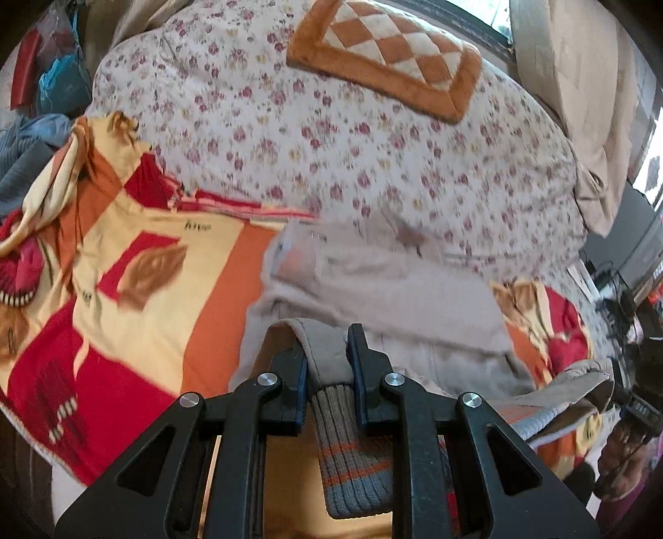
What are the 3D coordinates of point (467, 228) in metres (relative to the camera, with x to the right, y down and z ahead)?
(0.316, -0.100, 0.514)

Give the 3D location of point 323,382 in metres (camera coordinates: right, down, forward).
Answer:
(-0.002, 0.042, 0.091)

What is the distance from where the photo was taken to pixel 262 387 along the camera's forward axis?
7.6cm

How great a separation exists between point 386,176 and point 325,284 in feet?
0.955

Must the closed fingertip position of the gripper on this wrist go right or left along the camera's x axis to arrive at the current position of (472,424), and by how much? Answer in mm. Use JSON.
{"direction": "right", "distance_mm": 42}

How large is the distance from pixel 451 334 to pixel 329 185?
33.5 centimetres

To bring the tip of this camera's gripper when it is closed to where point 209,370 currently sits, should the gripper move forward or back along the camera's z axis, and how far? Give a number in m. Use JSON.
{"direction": "forward", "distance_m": 0.093}

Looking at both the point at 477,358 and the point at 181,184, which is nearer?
the point at 477,358

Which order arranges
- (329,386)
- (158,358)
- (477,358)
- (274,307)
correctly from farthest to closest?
(477,358)
(274,307)
(158,358)
(329,386)

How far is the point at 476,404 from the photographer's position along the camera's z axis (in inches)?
2.53

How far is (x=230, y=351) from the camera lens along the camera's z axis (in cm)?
24.7

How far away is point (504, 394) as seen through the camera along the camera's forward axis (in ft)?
0.910

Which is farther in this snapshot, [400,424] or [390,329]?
[390,329]

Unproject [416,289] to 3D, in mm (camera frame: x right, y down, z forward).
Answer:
(140, 27, 390)

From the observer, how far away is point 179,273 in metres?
0.288

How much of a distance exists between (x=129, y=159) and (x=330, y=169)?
1.299 feet

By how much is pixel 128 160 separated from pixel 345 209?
0.441 metres

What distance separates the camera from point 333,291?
12.04 inches

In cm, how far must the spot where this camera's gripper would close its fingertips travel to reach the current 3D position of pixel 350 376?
3.9

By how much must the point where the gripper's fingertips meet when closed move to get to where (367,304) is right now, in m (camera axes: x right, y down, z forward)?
(0.048, 0.005, 0.181)

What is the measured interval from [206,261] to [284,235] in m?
0.129

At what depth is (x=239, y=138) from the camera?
0.429m

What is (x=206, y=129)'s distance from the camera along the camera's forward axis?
1.354 feet

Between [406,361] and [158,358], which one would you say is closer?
[158,358]

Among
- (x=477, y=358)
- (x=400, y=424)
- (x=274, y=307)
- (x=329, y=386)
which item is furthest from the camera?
(x=477, y=358)

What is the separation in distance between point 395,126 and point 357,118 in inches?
3.14

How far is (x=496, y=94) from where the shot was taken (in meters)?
0.401
